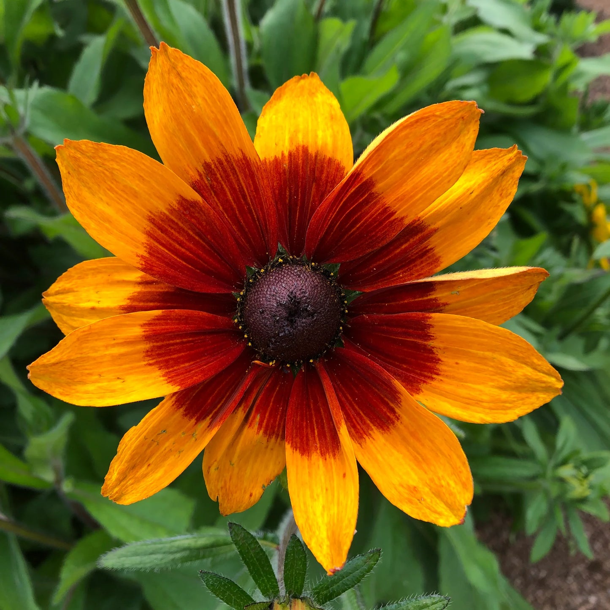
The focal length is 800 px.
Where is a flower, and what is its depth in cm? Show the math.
Position in the image: (293, 300)
Edges: (66, 197), (541, 402)
Size in pixels = √((541 − 66)² + (402 − 197)²) = 517 px
Actual size ≈ 9.6 cm
Distance from the camera = focal length × actual size / size in pixels = 800 × 9.6 / 517 = 14.9 cm
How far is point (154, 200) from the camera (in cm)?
14.4
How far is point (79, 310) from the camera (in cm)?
15.2
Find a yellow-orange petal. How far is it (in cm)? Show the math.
Position in the image: (137, 357)
Edges: (29, 377), (239, 337)
Size in pixels = √((239 − 29)² + (377 − 337)²) = 214 px
Actual size ≈ 3.8 cm
Distance from the camera = focal length × actual size / size in pixels = 800 × 3.8 / 214 = 14.2 cm
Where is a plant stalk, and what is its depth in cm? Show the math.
Position in the image: (39, 171)
Edges: (13, 134), (66, 212)
Size in pixels = √((66 − 13)² + (212 − 134)²) = 94 px
Actual size ≈ 2.8 cm
Distance from the camera = focal length × actual size / size in pixels = 800 × 2.8 / 94 = 23.8 cm
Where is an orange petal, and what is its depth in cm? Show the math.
Position in the image: (210, 147)
Edges: (153, 50), (272, 255)
Size in pixels = √((272 − 153)² + (255 − 50)²) = 237 px
Actual size ≈ 4.3 cm
Distance from the camera = focal length × actual size / size in pixels = 800 × 4.3 / 237 = 14.5 cm
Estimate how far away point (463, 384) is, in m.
0.144
